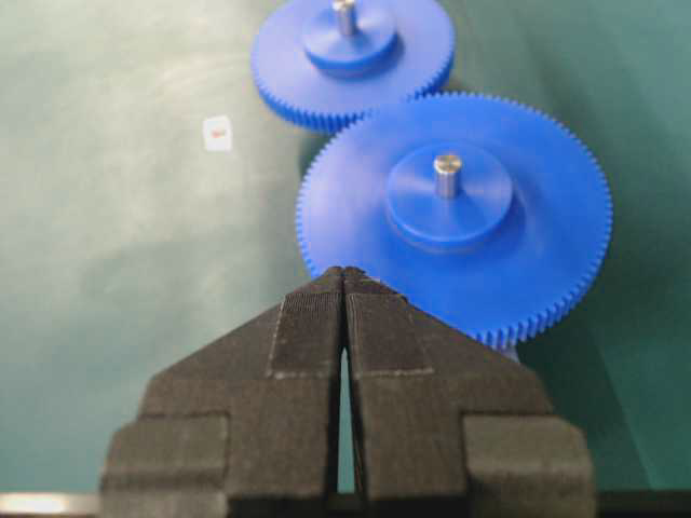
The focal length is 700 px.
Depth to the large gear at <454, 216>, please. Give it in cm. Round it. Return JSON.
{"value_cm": 32}
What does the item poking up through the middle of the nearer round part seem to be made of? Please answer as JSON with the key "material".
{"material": "metal"}
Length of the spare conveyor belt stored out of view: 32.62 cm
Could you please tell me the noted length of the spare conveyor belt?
32.62 cm
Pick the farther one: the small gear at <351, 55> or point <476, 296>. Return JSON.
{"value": "small gear at <351, 55>"}
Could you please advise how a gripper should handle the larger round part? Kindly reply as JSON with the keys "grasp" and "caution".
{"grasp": "hold it by the raised hub in the middle and lift straight up", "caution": "avoid squeezing or scraping the teeth on the rim"}
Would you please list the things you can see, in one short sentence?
I can see two blue gears on silver pins, a small white patch with a red mark, a green surface and dark gripper fingers.
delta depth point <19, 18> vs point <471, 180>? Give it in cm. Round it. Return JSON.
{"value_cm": 22}
